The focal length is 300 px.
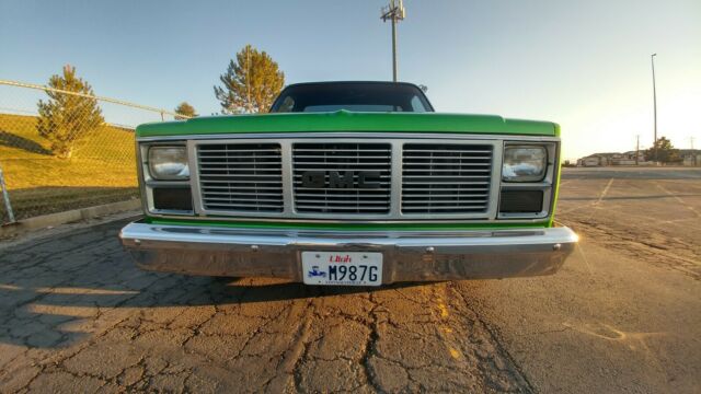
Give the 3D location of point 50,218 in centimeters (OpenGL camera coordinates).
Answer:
(-471, -34, -477)

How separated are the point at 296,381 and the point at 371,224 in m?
0.91

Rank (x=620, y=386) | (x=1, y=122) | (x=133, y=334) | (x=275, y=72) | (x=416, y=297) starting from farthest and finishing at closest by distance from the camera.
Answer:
(x=275, y=72)
(x=1, y=122)
(x=416, y=297)
(x=133, y=334)
(x=620, y=386)

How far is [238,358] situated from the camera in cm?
169

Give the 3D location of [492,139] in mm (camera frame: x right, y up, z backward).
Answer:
(828, 335, -1770)

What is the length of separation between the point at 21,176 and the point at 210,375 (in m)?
13.9

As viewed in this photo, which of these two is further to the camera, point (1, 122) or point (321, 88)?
point (1, 122)

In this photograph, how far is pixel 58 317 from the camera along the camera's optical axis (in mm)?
2113

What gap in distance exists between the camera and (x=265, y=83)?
25.6 metres

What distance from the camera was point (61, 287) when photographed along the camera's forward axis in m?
2.57

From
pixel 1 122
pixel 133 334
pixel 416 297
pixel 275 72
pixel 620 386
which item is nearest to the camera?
pixel 620 386

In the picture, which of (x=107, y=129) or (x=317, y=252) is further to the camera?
(x=107, y=129)

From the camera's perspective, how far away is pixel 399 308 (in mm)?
2219

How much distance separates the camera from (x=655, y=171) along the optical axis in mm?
20672

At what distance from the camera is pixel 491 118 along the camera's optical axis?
1780mm

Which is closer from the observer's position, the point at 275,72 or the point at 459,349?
the point at 459,349

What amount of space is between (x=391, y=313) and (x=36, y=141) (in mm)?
17023

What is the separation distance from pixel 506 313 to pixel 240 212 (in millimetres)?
1977

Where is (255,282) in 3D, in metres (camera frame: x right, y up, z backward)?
(-0.83, -0.75, -2.65)

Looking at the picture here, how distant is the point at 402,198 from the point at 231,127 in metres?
1.10

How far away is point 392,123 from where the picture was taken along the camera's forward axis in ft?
5.65

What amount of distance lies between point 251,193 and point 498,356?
5.68 ft

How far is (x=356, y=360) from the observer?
167 cm
